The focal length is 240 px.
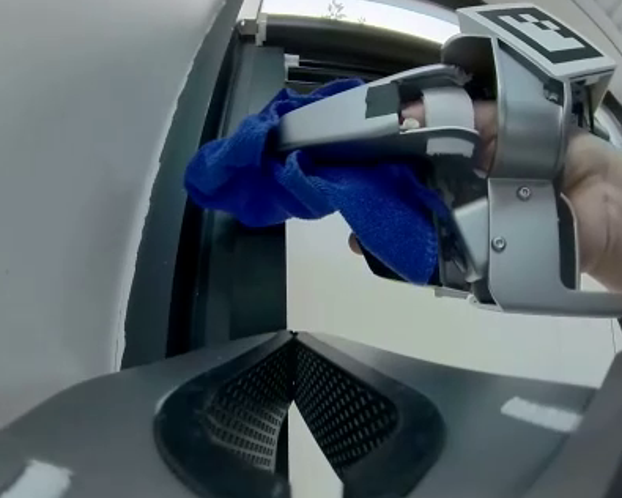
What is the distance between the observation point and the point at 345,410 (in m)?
0.062

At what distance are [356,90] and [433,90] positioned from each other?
1.61 inches

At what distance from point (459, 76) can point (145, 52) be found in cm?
19.6

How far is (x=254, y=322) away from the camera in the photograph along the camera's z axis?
12.8 cm

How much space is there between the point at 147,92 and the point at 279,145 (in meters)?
0.108

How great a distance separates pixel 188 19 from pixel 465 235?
0.978 ft

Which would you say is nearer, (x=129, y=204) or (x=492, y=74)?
(x=492, y=74)

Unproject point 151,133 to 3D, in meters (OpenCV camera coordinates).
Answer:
(-0.114, -0.081, 0.136)

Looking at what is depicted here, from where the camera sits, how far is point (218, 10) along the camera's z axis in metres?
0.224

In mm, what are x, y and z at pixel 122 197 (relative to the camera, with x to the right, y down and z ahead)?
(-109, -28, 111)

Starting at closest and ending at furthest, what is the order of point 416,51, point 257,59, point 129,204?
point 129,204, point 257,59, point 416,51

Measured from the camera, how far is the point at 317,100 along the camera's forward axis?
12.4 centimetres

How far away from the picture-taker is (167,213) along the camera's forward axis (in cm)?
13.0

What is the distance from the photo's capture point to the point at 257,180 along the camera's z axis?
0.400ft

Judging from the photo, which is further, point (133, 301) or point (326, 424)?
point (133, 301)

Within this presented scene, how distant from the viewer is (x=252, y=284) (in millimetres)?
135

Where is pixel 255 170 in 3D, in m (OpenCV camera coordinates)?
(-0.029, -0.041, 0.119)

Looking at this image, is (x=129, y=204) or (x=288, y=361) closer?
(x=288, y=361)

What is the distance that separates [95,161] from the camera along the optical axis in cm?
8.5

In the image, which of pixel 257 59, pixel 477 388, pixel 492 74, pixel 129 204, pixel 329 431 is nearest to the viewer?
pixel 477 388

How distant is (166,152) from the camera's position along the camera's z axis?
144 mm

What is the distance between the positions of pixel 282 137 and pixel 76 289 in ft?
0.420

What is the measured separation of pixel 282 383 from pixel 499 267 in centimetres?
10.5
